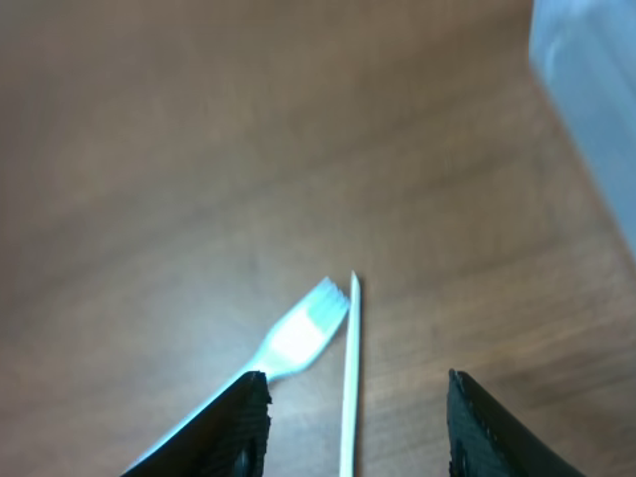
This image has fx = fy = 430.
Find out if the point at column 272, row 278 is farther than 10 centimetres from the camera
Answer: yep
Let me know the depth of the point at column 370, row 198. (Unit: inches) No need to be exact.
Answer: 10 inches
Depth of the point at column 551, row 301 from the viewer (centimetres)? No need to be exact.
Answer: 20 centimetres
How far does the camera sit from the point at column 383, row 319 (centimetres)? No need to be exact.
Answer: 22 centimetres
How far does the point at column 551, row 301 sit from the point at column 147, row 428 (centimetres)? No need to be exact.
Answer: 23 centimetres
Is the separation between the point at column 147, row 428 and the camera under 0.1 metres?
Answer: nope
